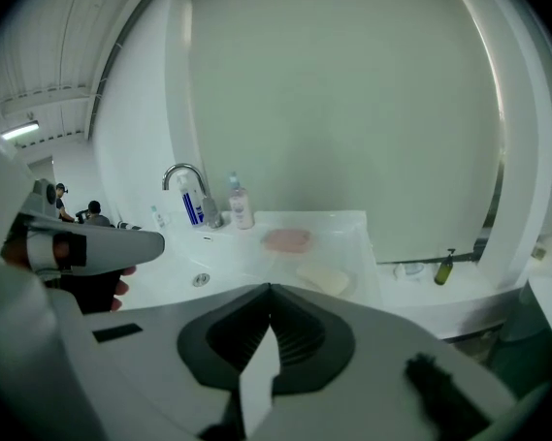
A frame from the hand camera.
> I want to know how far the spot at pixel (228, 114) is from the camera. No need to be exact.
around 57 cm
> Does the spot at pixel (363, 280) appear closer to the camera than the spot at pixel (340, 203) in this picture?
yes
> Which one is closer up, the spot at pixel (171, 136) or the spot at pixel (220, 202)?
the spot at pixel (171, 136)
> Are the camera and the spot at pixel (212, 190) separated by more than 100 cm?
no
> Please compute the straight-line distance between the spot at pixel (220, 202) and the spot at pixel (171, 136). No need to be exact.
around 43 cm
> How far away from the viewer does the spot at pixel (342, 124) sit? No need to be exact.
around 44 cm
